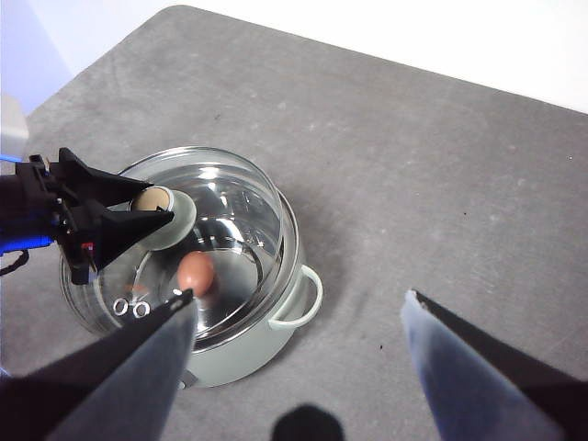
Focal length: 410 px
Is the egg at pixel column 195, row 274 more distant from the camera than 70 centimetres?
no
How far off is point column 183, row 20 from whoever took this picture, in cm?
It's roughly 94.4 centimetres from the lens.
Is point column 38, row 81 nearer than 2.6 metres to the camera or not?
yes
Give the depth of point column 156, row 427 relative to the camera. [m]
It's about 0.101 metres away.
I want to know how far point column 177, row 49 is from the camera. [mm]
It's about 883 millimetres away.
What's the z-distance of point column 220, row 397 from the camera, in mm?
Roughly 487 millimetres.
